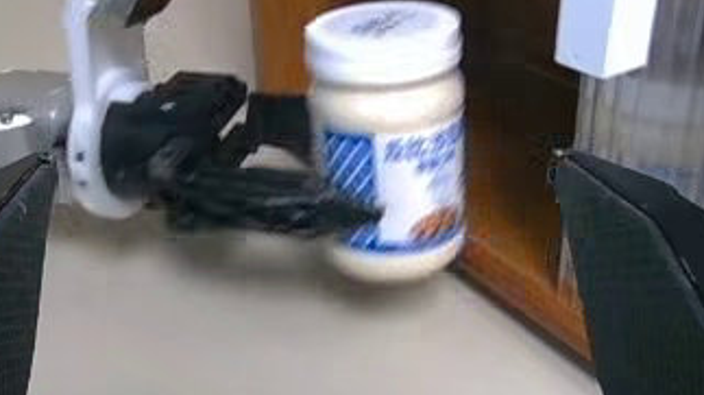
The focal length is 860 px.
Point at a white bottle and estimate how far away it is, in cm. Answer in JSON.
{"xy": [384, 57], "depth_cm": 29.4}
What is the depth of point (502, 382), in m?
0.327
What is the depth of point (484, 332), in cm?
35.1
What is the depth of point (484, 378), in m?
0.330
